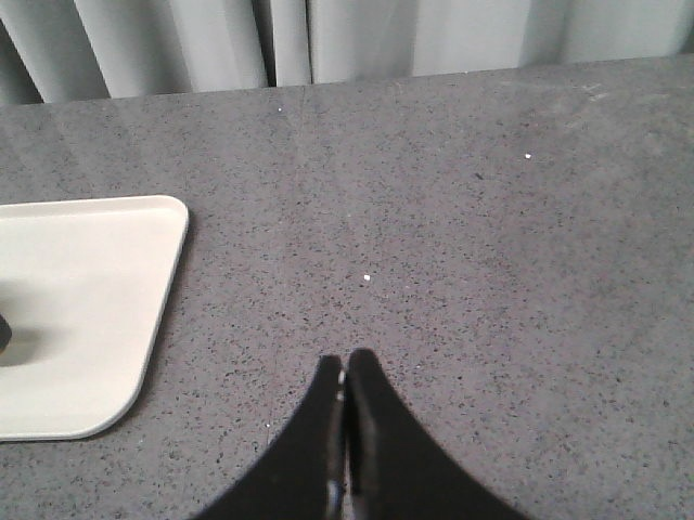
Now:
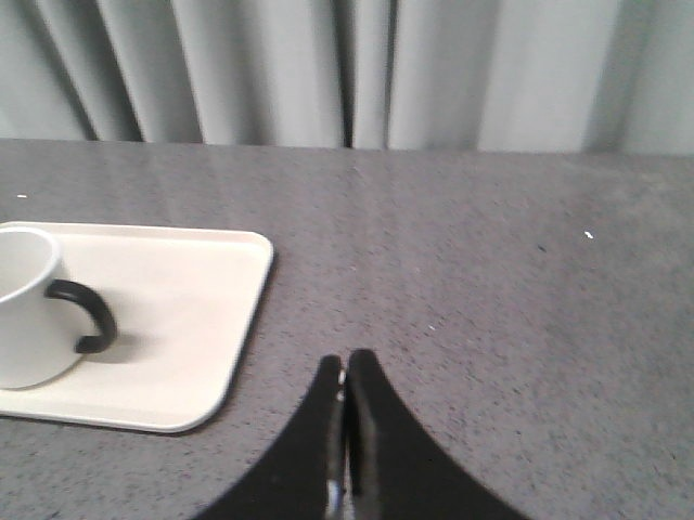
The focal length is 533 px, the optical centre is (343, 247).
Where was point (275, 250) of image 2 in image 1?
[192, 213]
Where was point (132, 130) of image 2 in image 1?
[29, 92]
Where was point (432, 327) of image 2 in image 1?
[367, 277]
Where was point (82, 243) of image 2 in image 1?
out of view
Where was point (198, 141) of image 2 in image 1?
[103, 96]
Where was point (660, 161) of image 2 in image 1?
[599, 68]
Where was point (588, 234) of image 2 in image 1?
[526, 155]
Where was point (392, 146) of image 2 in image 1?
[318, 81]
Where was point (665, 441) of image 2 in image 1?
[611, 368]
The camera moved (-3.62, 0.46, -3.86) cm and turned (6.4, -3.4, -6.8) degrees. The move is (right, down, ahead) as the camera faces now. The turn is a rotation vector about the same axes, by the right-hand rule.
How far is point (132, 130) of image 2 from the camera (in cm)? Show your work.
Same point in image 1: (29, 92)
Lens distortion: small
Corrected for the turn = (29, 92) rotated by (-6.4, 3.4, 6.8) degrees = (94, 127)
Disparity in x = 94 - 132 = -38 px
Pixels from centre = 94 - 343 = -249 px
Depth = (focal length · move right - pixels from centre · move ahead) / disparity = (533 · (-3.62) - (-249) · (-3.86)) / (-38) = (-1929.46 - 961.14) / (-38) = -2890.6 / (-38) = 76.1 cm
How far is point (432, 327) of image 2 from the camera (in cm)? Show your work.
Same point in image 1: (367, 277)
Lens distortion: small
Corrected for the turn = (367, 277) rotated by (-6.4, 3.4, 6.8) degrees = (392, 342)
Disparity in x = 392 - 432 = -40 px
Pixels from centre = 392 - 343 = 49 px
Depth = (focal length · move right - pixels from centre · move ahead) / disparity = (533 · (-3.62) - 49 · (-3.86)) / (-40) = (-1929.46 - (-189.14)) / (-40) = -1740.32 / (-40) = 43.5 cm
